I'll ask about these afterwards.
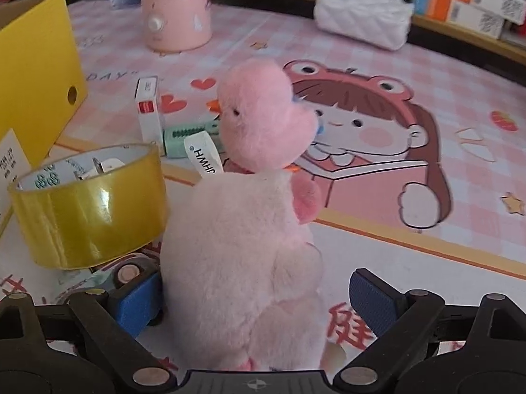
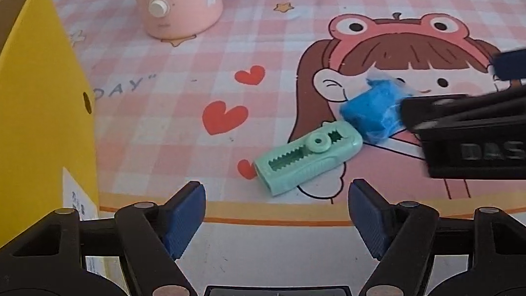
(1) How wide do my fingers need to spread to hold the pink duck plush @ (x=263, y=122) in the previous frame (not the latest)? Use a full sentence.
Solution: Side to side, the width of the pink duck plush @ (x=263, y=122) in the previous frame (not the latest) is about 53mm.
